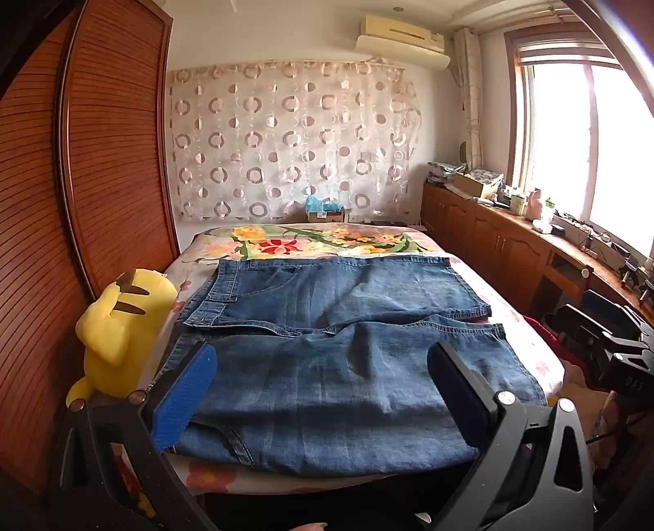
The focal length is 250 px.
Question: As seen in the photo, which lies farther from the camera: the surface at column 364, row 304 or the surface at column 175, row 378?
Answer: the surface at column 364, row 304

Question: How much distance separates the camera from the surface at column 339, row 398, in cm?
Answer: around 23.6 cm

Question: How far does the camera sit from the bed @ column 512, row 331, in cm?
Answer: around 36.6 cm

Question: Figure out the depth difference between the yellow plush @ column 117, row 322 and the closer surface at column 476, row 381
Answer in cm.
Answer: around 36.8 cm

